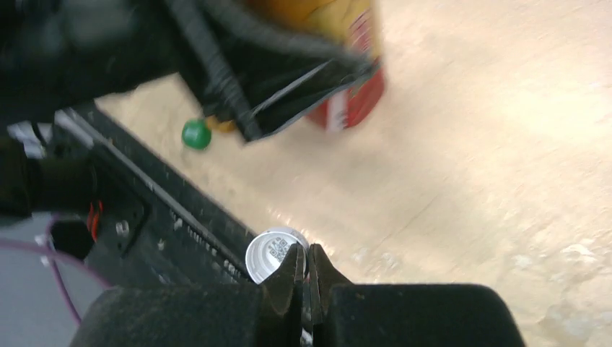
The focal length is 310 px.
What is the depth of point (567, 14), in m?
0.209
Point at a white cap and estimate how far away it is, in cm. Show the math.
Location: (268, 247)
Endpoints: (247, 267), (298, 233)
Apparent span = √((298 - 247)² + (267 - 233)²) = 61 px
Physical span ≈ 3.0 cm
Distance from the camera = focal length · physical span / apparent span = 310 · 3.0 / 61 = 15.2 cm
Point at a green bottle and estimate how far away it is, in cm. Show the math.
Location: (196, 135)
Endpoints: (196, 119), (196, 149)
Apparent span = 149 - 119 = 30 px
Physical span ≈ 2.9 cm
Distance from the camera = focal length · physical span / apparent span = 310 · 2.9 / 30 = 30.0 cm
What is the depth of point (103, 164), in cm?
36.6
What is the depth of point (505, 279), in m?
0.213
